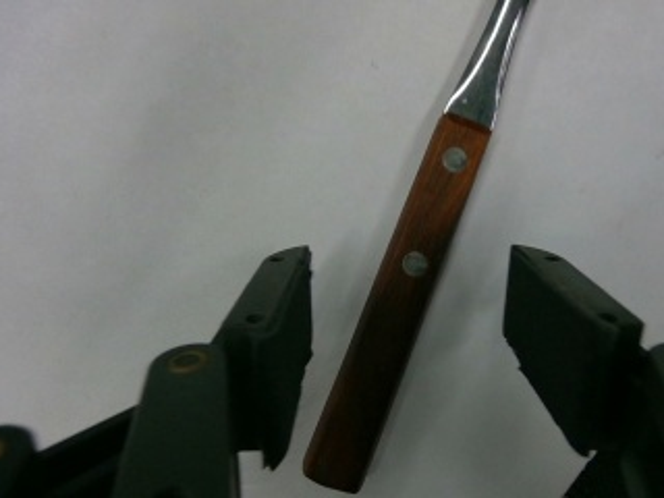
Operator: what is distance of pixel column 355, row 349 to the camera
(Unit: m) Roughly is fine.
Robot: 0.10 m
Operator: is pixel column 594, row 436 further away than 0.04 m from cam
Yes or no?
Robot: yes
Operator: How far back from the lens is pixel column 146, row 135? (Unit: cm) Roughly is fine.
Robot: 12 cm
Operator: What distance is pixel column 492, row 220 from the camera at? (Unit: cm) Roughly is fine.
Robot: 11 cm
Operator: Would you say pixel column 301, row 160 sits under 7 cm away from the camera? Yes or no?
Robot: no
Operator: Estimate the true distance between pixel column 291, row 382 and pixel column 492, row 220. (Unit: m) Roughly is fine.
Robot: 0.07 m
